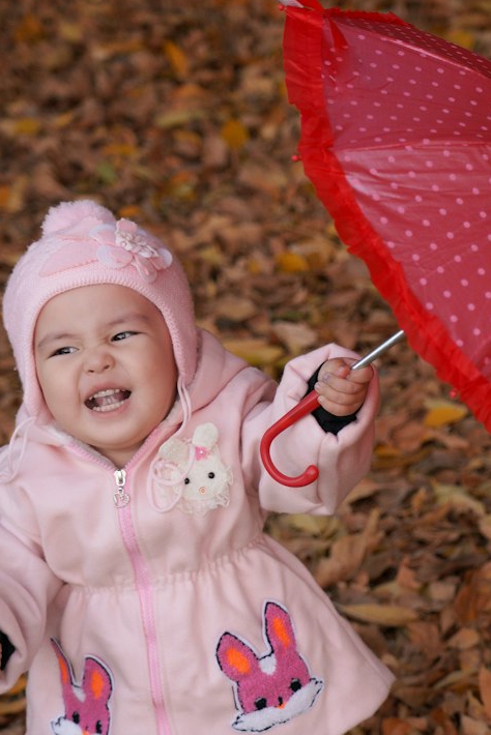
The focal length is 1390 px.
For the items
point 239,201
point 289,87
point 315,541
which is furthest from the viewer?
point 239,201

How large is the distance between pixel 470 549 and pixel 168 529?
1.63 m

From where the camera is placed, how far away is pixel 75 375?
2042 millimetres

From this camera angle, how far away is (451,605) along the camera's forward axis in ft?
11.0

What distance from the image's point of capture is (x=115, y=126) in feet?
18.4

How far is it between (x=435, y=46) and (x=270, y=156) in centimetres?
327

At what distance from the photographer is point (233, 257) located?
15.9 ft

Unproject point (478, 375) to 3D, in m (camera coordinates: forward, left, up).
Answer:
(1.71, -0.29, -0.01)

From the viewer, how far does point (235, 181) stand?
522 centimetres

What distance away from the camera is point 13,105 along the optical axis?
230 inches

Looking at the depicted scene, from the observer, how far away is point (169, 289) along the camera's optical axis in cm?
208

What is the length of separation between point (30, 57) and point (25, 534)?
14.0 ft

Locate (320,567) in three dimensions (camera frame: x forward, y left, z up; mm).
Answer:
(3572, -194, -518)

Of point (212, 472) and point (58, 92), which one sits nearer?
point (212, 472)

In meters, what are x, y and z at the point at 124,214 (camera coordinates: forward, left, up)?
(5.14, 0.43, 0.55)

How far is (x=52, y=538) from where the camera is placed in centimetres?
213

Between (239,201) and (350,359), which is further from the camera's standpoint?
(239,201)

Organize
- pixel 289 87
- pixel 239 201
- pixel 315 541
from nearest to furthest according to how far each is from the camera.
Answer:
pixel 289 87 < pixel 315 541 < pixel 239 201

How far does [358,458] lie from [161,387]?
308 millimetres

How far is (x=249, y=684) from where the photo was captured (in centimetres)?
214

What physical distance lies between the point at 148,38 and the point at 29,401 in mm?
4210

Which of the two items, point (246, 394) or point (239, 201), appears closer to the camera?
point (246, 394)

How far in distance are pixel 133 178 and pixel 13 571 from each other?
3.32 meters
